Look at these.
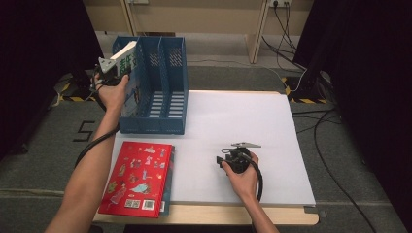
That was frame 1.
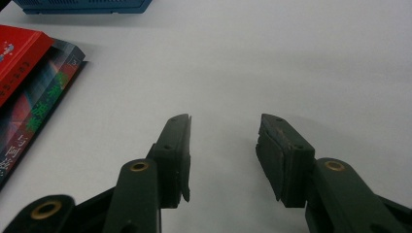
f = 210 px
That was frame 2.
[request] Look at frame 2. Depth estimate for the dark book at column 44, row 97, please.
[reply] In camera coordinates, the dark book at column 44, row 97 has a depth of 18.1 cm.
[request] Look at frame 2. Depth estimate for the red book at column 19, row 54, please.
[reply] The red book at column 19, row 54 is at a depth of 17.4 cm.
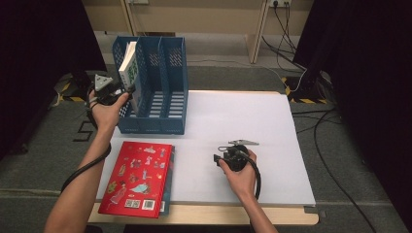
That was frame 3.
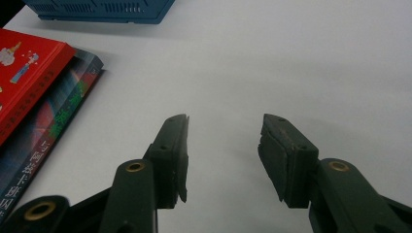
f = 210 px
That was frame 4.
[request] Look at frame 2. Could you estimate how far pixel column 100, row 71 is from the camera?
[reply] By my estimate, pixel column 100, row 71 is 20.1 cm from the camera.
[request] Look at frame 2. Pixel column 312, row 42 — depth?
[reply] The z-distance from the camera to pixel column 312, row 42 is 14.1 cm.
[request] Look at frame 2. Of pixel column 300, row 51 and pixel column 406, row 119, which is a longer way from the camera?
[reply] Of the two, pixel column 300, row 51 and pixel column 406, row 119, the farther is pixel column 300, row 51.
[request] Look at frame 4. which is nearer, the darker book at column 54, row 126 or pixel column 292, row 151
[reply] Checking the darker book at column 54, row 126 against pixel column 292, row 151, the one with less depth is pixel column 292, row 151.
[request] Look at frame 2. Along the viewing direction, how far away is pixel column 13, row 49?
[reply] From where the picture was taken, pixel column 13, row 49 is about 17.9 cm away.
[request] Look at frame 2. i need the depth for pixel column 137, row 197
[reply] In camera coordinates, pixel column 137, row 197 has a depth of 5.5 cm.
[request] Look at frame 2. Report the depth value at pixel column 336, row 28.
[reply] The camera is separated from pixel column 336, row 28 by 14.0 cm.
